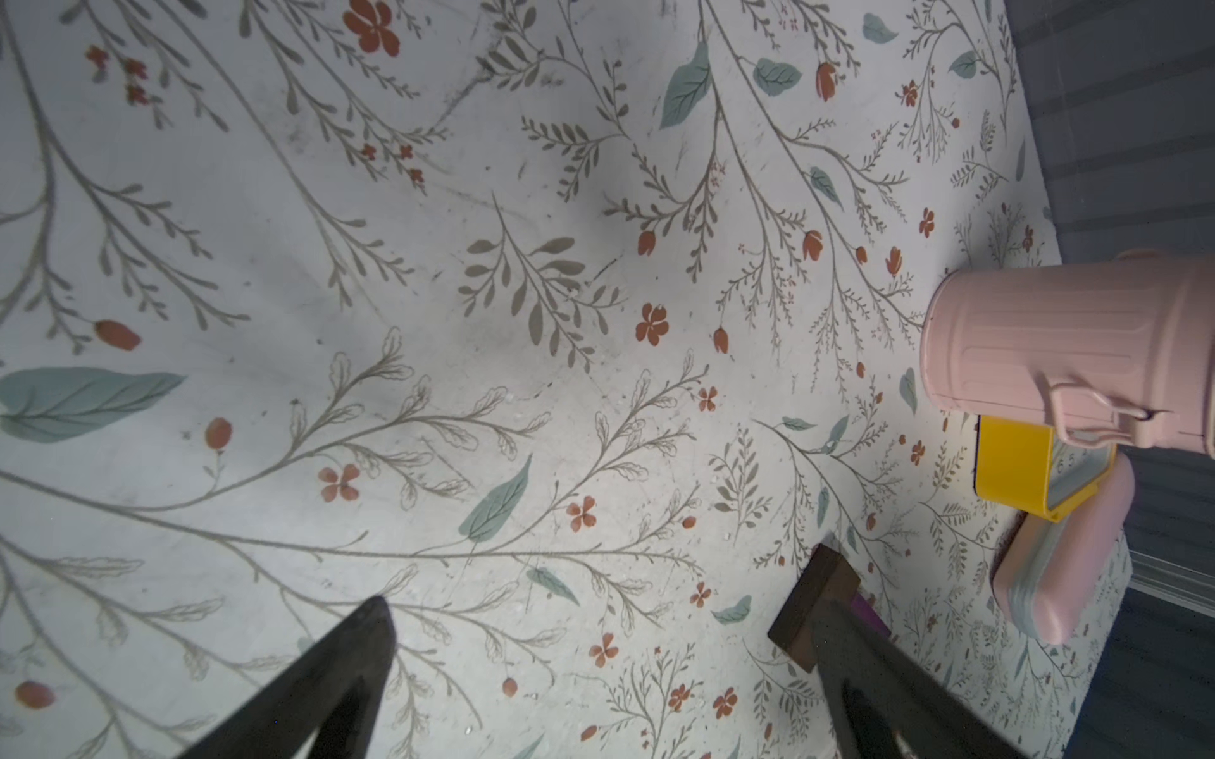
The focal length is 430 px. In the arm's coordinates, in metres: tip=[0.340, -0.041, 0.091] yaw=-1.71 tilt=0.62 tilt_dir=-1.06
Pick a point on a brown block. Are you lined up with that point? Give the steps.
Brown block: at (829, 578)
Going straight down, the gripper lands at: (507, 504)
Error right in the image ≈ 0.175 m
Error up in the image ≈ -0.069 m
Image right, in the arm's axes = (cos(yaw), sin(yaw)) = (cos(-1.71), sin(-1.71)) = (-0.139, -0.990)
Image up, in the arm's axes = (-sin(yaw), cos(yaw)) = (0.990, -0.139)
Move = error right × image right + error up × image up = 0.175 × (-0.139, -0.990) + (-0.069) × (0.990, -0.139) = (-0.093, -0.164) m
Target = tip + move = (0.340, -0.041) + (-0.093, -0.164) = (0.247, -0.205) m
Length of the move = √((-0.093)² + (-0.164)²) = 0.189 m
Lined up (within 0.02 m)? 0.189 ≥ 0.02, so no
